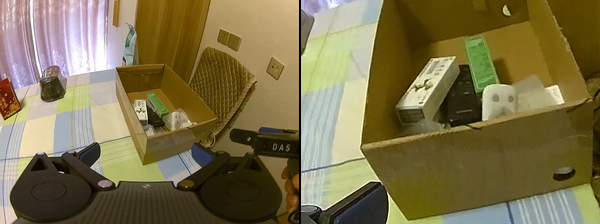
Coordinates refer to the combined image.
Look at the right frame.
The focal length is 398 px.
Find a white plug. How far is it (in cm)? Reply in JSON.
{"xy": [499, 100], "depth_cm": 42.6}
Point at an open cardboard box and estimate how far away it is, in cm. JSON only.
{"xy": [474, 169], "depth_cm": 37.3}
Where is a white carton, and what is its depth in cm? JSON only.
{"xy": [426, 89], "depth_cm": 47.5}
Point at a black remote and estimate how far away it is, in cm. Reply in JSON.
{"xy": [462, 100], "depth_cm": 49.2}
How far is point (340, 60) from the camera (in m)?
0.67
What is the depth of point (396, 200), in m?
0.39
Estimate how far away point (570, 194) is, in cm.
41.6
